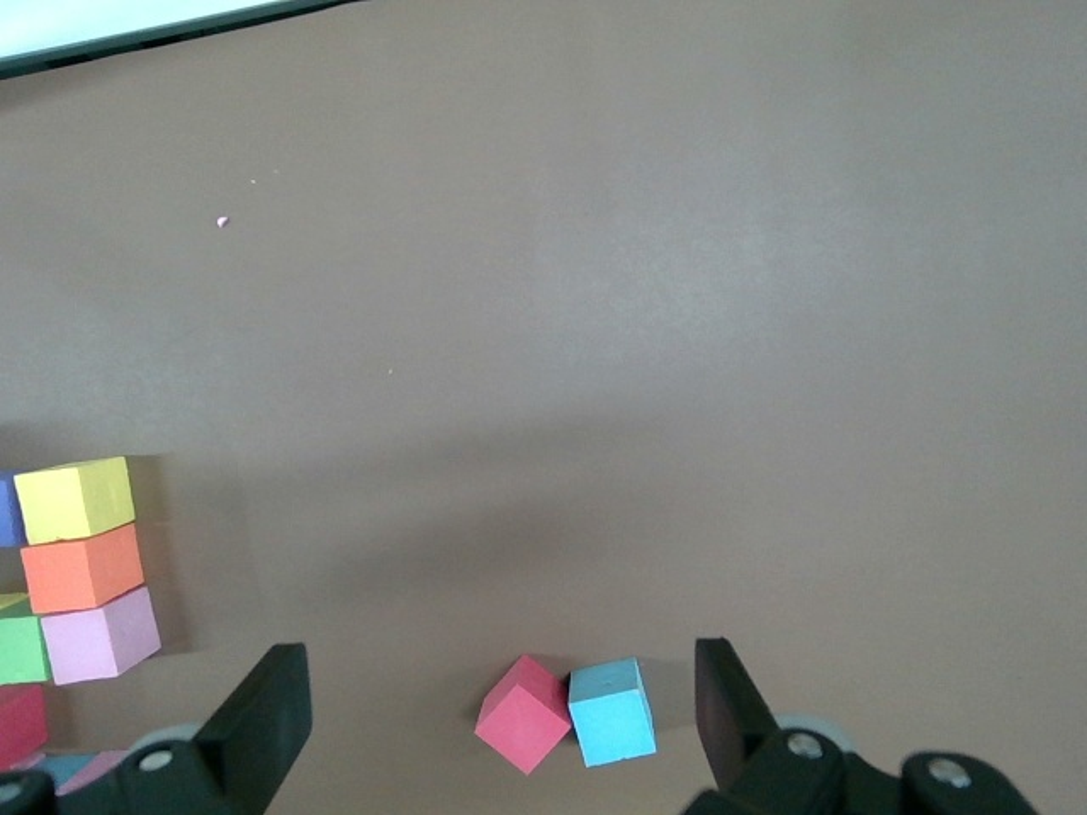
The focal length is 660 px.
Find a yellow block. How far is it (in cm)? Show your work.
Pixel: (70, 501)
Opposite edges: (69, 466), (83, 538)
Apparent size = sqrt((83 - 69)**2 + (538 - 466)**2) = 73 px
Physical size ~ 6.3 cm
Depth = focal length * physical size / apparent size = 660 * 6.3 / 73 = 57.0 cm
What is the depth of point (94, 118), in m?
0.588
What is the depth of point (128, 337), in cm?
60.5
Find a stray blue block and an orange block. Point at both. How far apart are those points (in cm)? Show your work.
Stray blue block: pixel (608, 705), depth ~ 55.0 cm
Orange block: pixel (73, 576), depth ~ 56.6 cm
Gap in the image plane ~ 47.5 cm
Depth gap = 56.6 - 55.0 = 1.6 cm
Total distance = sqrt(gap in the image plane**2 + depth gap**2) = sqrt(47.5**2 + 1.6**2) = 47.5 cm
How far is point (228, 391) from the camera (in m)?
0.603
